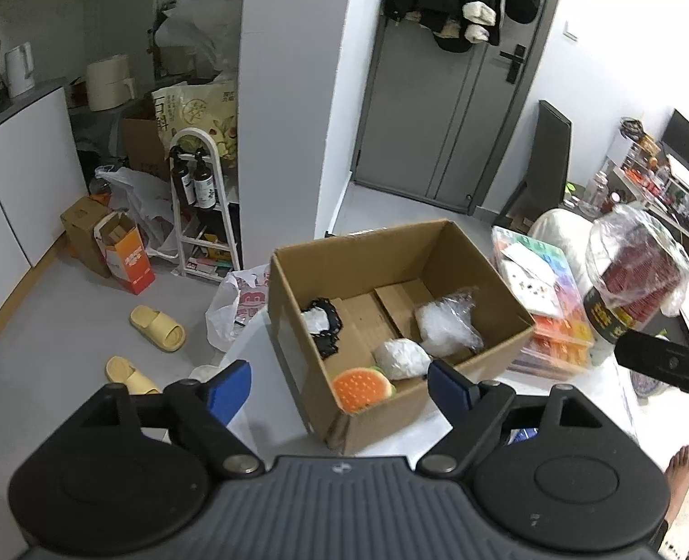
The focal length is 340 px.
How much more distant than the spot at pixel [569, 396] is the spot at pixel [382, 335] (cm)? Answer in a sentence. The spot at pixel [382, 335] is farther by 28.0 centimetres.
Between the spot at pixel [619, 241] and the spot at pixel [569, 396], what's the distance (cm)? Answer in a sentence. That's roughly 35.3 centimetres.
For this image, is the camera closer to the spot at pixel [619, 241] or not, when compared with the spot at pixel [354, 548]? no
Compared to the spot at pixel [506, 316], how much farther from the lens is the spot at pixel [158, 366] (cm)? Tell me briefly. Estimated 67.6 centimetres.
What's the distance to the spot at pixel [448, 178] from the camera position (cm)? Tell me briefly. Maybe 179.1 centimetres.
